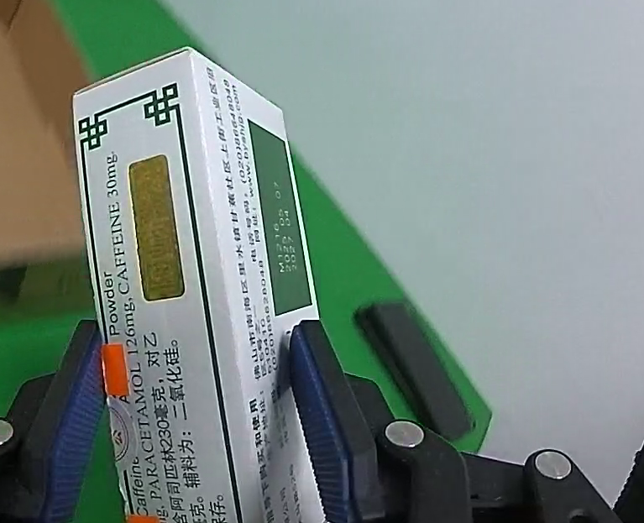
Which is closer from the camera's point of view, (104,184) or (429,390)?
(104,184)

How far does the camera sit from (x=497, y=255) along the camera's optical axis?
595mm

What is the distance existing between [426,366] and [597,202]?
0.872ft

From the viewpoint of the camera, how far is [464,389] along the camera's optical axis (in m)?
0.593

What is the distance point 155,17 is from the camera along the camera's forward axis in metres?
0.693

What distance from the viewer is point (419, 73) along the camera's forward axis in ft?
1.993

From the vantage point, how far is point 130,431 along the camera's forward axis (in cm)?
10.7

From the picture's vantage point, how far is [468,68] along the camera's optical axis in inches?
22.71

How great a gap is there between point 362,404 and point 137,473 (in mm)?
55

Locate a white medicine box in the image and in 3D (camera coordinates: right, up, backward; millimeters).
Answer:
[194, 256], at (-26, 1, -102)

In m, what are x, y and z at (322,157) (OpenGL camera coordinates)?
(0.002, 0.140, -0.692)

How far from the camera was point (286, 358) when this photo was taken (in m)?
0.121

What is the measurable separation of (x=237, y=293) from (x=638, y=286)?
22.19 inches

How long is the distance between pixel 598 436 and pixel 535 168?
33.4cm

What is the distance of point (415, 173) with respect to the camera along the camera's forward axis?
63.3 cm

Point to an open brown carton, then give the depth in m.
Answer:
(26, 13), 0.353 m

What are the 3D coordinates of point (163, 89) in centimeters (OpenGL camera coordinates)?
(-3.3, 3.7, -10.2)

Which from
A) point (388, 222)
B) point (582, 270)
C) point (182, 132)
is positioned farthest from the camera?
point (388, 222)

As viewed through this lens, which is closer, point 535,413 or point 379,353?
point 379,353
